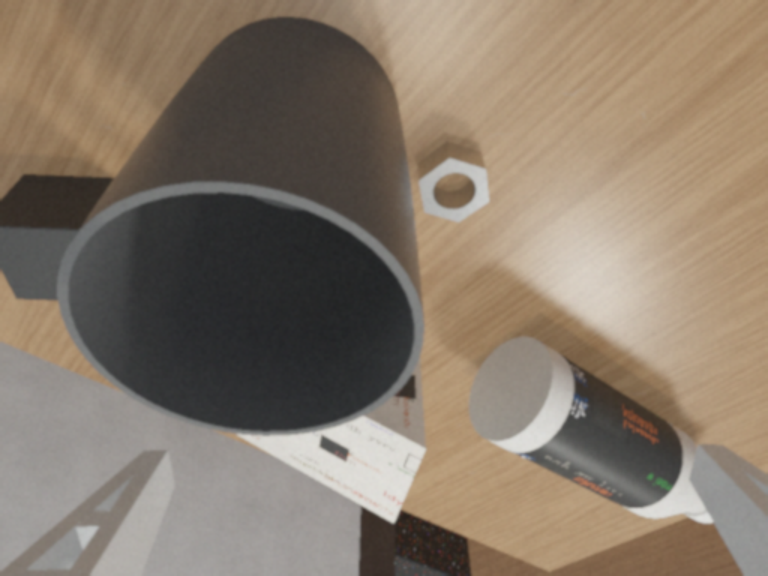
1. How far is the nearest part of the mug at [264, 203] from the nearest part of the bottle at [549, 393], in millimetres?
111 millimeters
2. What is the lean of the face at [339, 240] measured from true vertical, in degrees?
3°
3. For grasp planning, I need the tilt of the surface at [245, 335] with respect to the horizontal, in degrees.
89°
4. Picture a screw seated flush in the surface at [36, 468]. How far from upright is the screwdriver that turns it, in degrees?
90°
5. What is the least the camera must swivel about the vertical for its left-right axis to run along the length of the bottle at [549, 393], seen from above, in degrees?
38°
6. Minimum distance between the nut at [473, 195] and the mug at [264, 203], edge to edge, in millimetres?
9 millimeters
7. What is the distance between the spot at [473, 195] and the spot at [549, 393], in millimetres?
99 millimeters
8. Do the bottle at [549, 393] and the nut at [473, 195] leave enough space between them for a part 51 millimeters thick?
Yes
